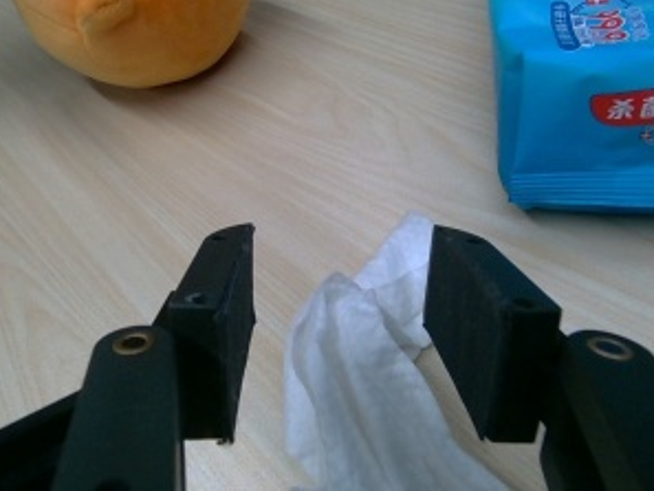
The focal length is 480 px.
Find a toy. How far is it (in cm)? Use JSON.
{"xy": [137, 23], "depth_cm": 23.9}
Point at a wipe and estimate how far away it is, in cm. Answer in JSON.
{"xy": [626, 40], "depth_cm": 14.2}
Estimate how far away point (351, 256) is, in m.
0.193
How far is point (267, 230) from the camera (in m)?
0.212
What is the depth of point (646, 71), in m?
0.135
